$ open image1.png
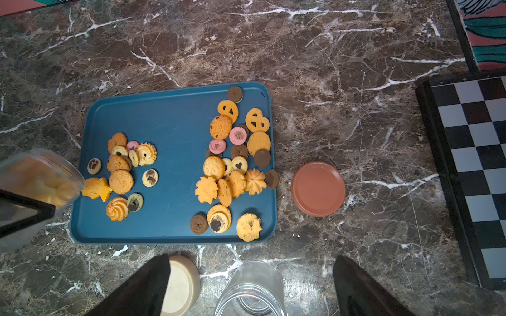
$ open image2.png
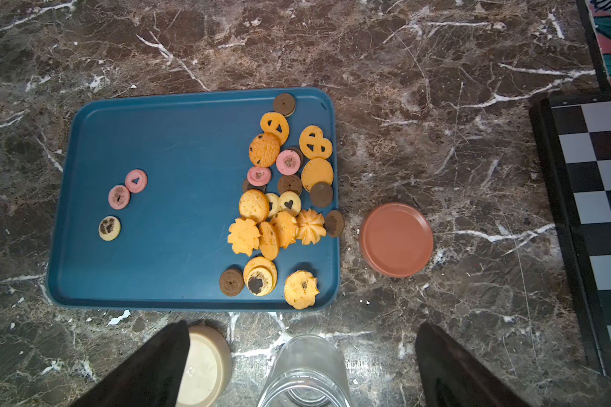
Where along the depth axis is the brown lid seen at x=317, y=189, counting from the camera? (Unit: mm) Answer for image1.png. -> Its depth is about 279 millimetres.
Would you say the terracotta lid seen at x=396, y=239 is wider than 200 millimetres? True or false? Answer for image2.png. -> False
